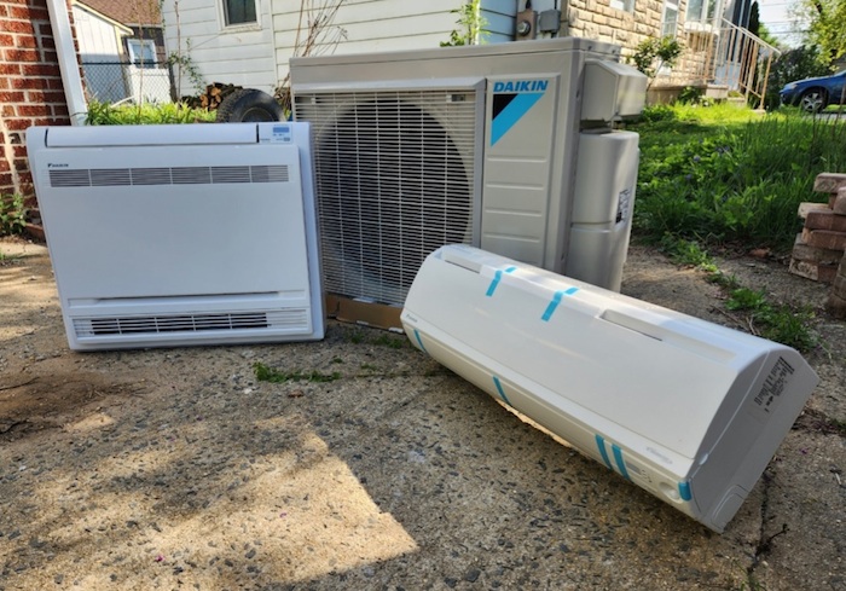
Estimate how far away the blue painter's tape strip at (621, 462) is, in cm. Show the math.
Endpoints: (614, 444), (625, 479)
True size ≈ 8.2 cm
Apparent size = √((625 − 614)² + (479 − 444)²) = 37 px
Focal length ≈ 550 px
Depth = focal length × true size ÷ apparent size = 550 × 8.2 ÷ 37 = 121.9 cm
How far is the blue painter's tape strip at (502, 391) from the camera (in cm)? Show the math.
Endpoints: (494, 375), (507, 404)
True size ≈ 9.2 cm
Apparent size = √((507 − 494)² + (404 − 375)²) = 32 px
Depth = focal length × true size ÷ apparent size = 550 × 9.2 ÷ 32 = 158.1 cm
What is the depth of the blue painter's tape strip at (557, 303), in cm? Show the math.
Endpoints: (573, 286), (541, 319)
True size ≈ 12.1 cm
Apparent size = √((573 − 541)² + (319 − 286)²) = 46 px
Depth = focal length × true size ÷ apparent size = 550 × 12.1 ÷ 46 = 144.7 cm
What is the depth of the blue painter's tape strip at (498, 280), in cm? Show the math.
Endpoints: (513, 265), (486, 295)
True size ≈ 12.1 cm
Apparent size = √((513 − 486)² + (295 − 265)²) = 40 px
Depth = focal length × true size ÷ apparent size = 550 × 12.1 ÷ 40 = 166.4 cm
